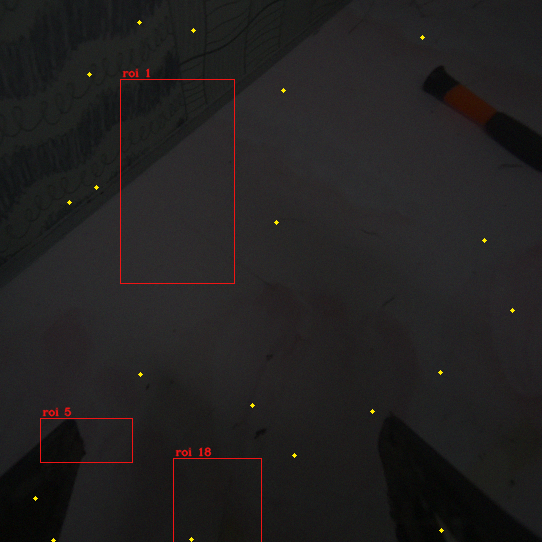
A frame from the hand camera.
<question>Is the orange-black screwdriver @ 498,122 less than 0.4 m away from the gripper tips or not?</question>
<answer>Yes.</answer>
